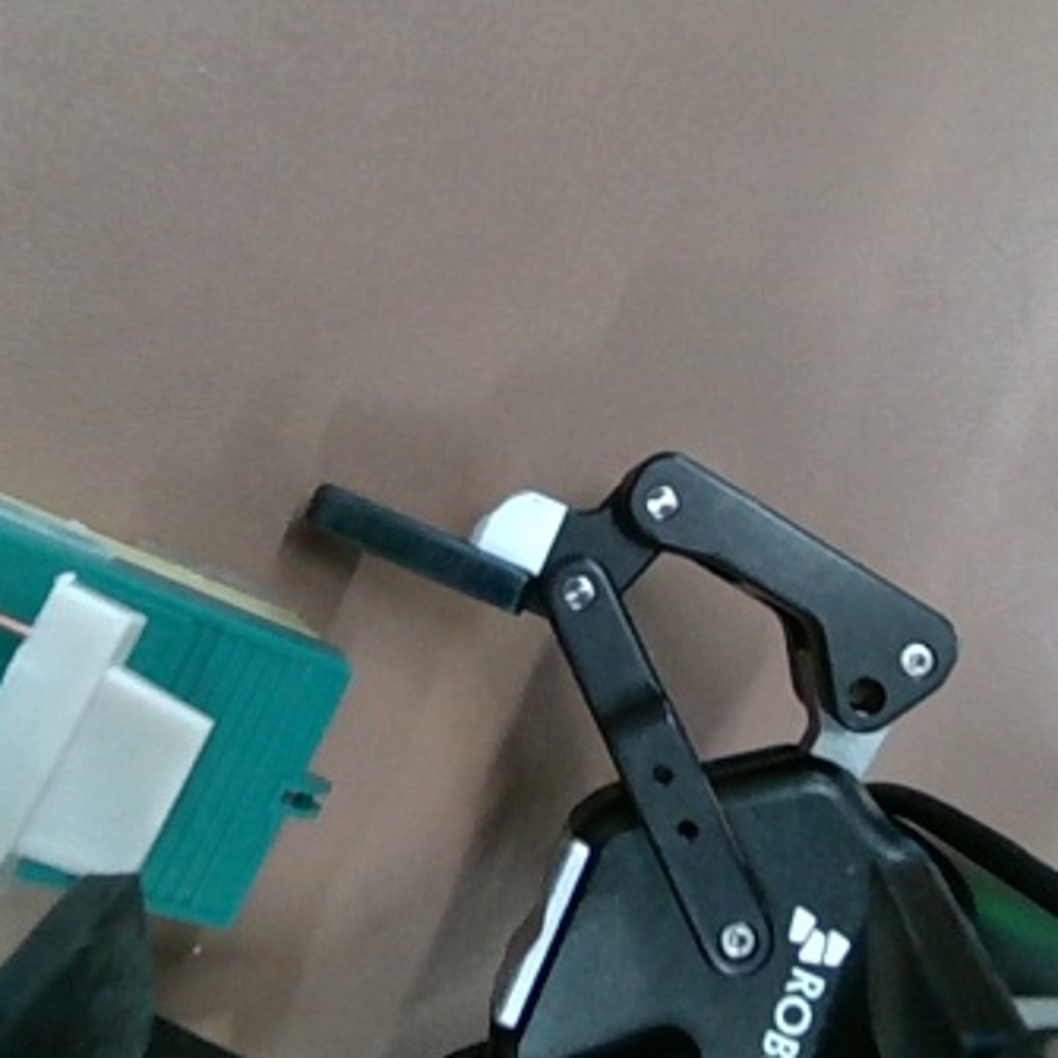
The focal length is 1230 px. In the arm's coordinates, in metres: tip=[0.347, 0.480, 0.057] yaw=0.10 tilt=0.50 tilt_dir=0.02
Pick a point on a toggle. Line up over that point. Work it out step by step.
Toggle: at (48, 756)
Going straight down, the gripper lands at: (359, 730)
Gap right in the picture ≈ -0.055 m
Gap up in the picture ≈ 0.025 m (measured in the arm's xy plane; from this camera angle, the point appears below the landing spot)
Picture right, in the arm's axes = (cos(yaw), sin(yaw)) = (cos(0.10), sin(0.10)) = (0.995, 0.100)
Picture up, in the arm's axes = (-sin(yaw), cos(yaw)) = (-0.100, 0.995)
Move = gap right × picture right + gap up × picture up = -0.055 × (0.995, 0.100) + 0.025 × (-0.100, 0.995) = (-0.057, 0.019) m
New position = tip + move = (0.347, 0.480) + (-0.057, 0.019) = (0.290, 0.499) m
Length of the move = √((-0.057)² + 0.019²) = 0.060 m
Already lined up (within 0.02 m)? 0.060 ≥ 0.02, so no
